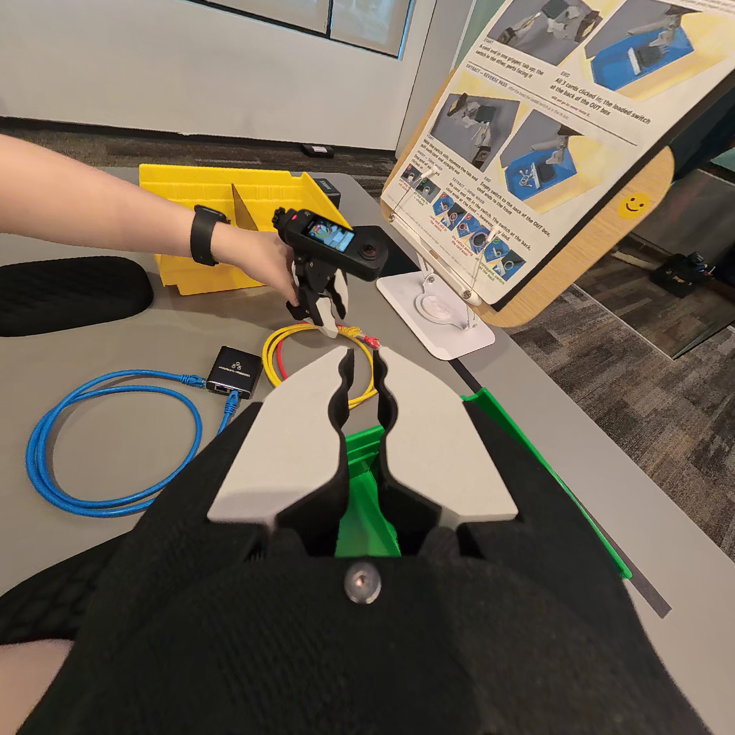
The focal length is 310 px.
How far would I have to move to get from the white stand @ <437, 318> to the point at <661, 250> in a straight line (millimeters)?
4477 millimeters
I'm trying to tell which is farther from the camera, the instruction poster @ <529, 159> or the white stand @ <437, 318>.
the white stand
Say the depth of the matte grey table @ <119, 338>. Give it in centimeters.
41 centimeters
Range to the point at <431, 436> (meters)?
0.08 meters
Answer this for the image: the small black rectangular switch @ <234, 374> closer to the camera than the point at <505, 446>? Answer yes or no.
no
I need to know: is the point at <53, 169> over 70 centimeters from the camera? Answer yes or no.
no
